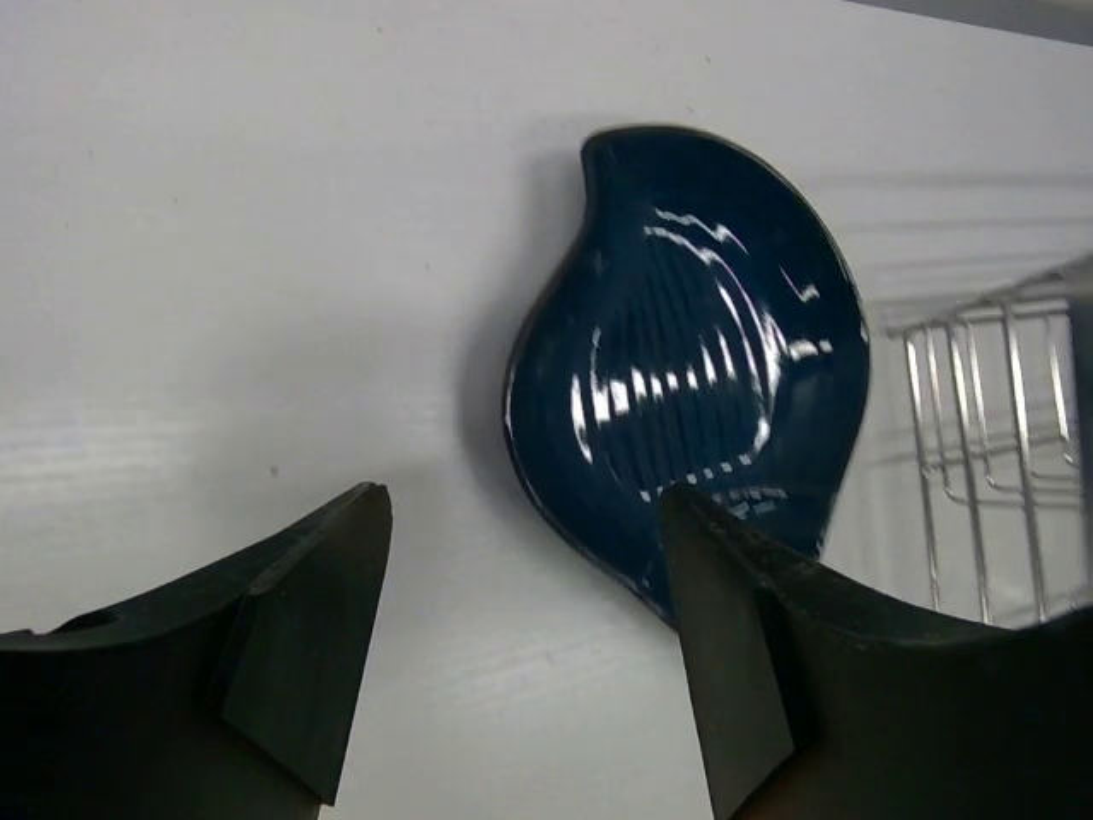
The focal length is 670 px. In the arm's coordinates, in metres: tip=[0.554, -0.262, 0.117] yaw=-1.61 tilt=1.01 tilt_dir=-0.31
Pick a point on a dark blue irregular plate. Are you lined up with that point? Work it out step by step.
Dark blue irregular plate: pixel (692, 349)
Where the gripper would land if lowered straight down: (434, 483)
Offset right in the picture: about 0.095 m
Offset up in the picture: about 0.049 m
Picture right, in the arm's axes = (cos(yaw), sin(yaw)) = (cos(-1.61), sin(-1.61)) = (-0.039, -0.999)
Picture up, in the arm's axes = (-sin(yaw), cos(yaw)) = (0.999, -0.039)
Move = offset right * picture right + offset up * picture up = 0.095 * (-0.039, -0.999) + 0.049 * (0.999, -0.039) = (0.045, -0.097) m
Target = tip + move = (0.554, -0.262) + (0.045, -0.097) = (0.599, -0.359) m
Length of the move = sqrt(0.045^2 + (-0.097)^2) = 0.107 m
Lined up (within 0.02 m)? 0.107 >= 0.02, so no
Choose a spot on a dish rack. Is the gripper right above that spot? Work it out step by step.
Dish rack: pixel (996, 363)
Where the gripper would land if lowered straight down: (434, 483)
Offset right in the picture: about 0.298 m
Offset up in the picture: about 0.057 m
Picture right, in the arm's axes = (cos(yaw), sin(yaw)) = (cos(-1.61), sin(-1.61)) = (-0.039, -0.999)
Picture up, in the arm's axes = (-sin(yaw), cos(yaw)) = (0.999, -0.039)
Move = offset right * picture right + offset up * picture up = 0.298 * (-0.039, -0.999) + 0.057 * (0.999, -0.039) = (0.045, -0.300) m
Target = tip + move = (0.554, -0.262) + (0.045, -0.300) = (0.599, -0.562) m
Length of the move = sqrt(0.045^2 + (-0.300)^2) = 0.303 m
Lined up (within 0.02 m)? 0.303 >= 0.02, so no
